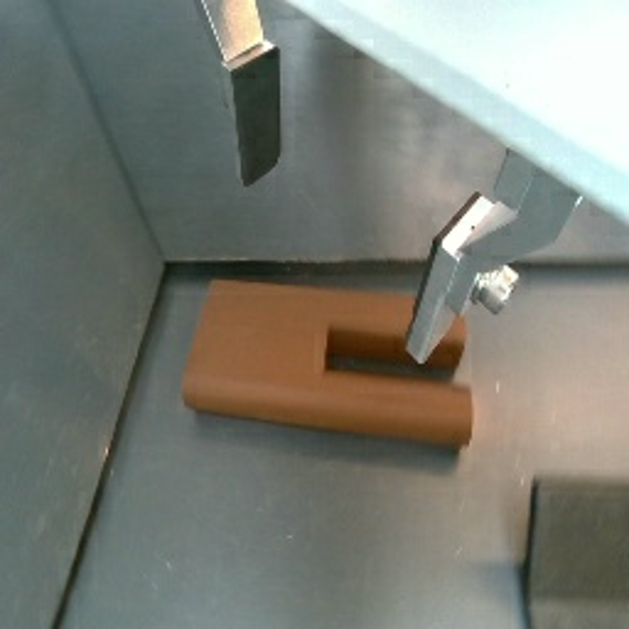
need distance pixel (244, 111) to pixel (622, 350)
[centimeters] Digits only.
23.4
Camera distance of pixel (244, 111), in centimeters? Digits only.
15.7
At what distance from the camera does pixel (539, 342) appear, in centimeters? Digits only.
22.9
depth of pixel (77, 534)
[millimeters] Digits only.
186
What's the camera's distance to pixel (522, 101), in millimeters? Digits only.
63
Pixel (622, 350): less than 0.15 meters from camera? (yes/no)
No
